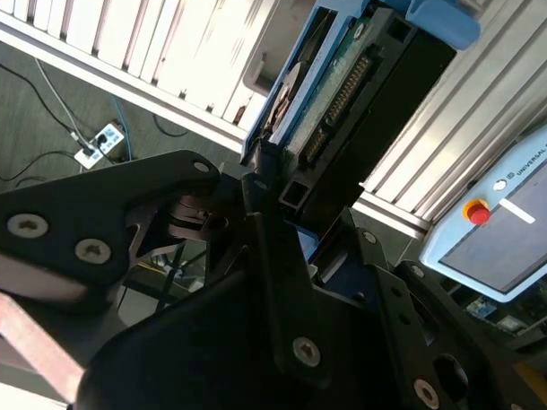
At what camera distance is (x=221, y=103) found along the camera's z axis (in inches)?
19.18

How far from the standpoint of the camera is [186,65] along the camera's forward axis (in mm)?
460

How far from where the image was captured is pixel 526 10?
420 millimetres

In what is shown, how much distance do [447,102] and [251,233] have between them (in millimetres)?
482

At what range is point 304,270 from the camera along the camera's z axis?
0.282 ft

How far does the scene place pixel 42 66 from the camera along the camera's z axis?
49.80 inches

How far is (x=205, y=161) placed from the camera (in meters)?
0.114

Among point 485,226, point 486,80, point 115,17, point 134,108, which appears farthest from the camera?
point 134,108

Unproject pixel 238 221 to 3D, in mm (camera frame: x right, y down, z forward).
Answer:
(-10, 5, 106)

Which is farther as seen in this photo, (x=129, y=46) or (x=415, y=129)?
(x=415, y=129)

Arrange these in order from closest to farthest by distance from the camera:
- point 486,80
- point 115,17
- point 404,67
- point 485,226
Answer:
1. point 404,67
2. point 115,17
3. point 486,80
4. point 485,226

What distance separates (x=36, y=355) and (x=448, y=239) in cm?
59.8

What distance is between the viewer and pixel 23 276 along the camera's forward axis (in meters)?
0.061

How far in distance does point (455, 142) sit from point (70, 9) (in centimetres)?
54.0

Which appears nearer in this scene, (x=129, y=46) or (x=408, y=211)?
(x=129, y=46)

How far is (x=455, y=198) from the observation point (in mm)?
566

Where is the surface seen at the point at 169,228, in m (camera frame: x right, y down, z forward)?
(-0.031, 0.007, 0.107)

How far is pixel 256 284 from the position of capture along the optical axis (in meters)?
0.079

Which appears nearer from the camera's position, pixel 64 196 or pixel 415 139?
pixel 64 196

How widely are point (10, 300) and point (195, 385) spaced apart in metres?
0.036

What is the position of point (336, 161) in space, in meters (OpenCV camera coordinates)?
(0.021, -0.014, 0.117)

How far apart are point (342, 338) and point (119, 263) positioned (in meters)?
0.051

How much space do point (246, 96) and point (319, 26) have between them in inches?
12.37
